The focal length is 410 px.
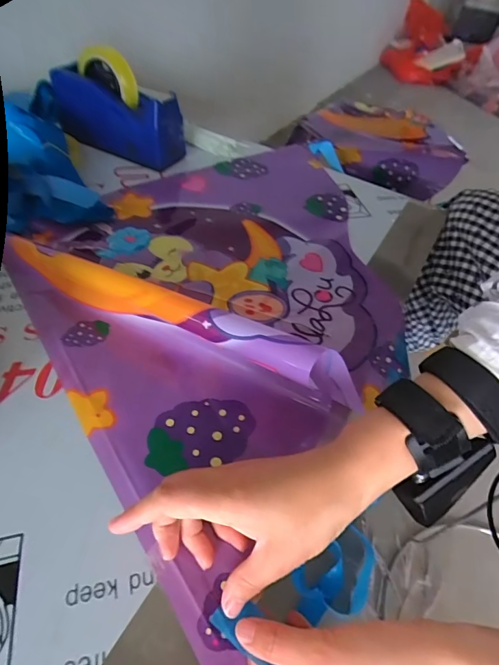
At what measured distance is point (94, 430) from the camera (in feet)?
1.115

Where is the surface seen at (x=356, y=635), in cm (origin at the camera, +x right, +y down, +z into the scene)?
(5.8, 16.5, 22.4)

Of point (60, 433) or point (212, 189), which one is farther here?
point (212, 189)

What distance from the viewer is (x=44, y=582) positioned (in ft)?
0.885

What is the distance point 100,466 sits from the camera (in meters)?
0.322

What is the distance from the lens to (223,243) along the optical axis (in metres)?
0.538

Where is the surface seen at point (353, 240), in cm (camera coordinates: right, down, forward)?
(14.4, -12.7, 56.8)

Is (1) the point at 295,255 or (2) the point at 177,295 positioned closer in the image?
(2) the point at 177,295

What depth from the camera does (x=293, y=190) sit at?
64.6cm

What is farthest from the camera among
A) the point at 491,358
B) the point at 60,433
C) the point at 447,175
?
the point at 447,175

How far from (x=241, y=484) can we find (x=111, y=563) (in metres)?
0.114

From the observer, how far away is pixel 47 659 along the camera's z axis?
0.802ft

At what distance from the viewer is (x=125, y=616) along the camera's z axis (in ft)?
0.859

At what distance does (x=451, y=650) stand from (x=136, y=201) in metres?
0.584

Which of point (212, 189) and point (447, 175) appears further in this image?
point (447, 175)

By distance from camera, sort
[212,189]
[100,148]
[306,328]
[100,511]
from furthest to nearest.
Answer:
[100,148]
[212,189]
[306,328]
[100,511]

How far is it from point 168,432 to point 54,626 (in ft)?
0.475

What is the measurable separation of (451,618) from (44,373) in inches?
29.64

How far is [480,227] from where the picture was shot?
22.17 inches

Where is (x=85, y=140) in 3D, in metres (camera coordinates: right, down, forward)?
(-0.280, -0.327, 0.700)

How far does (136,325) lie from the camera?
1.369 feet

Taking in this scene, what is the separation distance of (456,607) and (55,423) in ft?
2.394

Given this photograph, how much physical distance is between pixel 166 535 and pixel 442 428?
19.0 centimetres
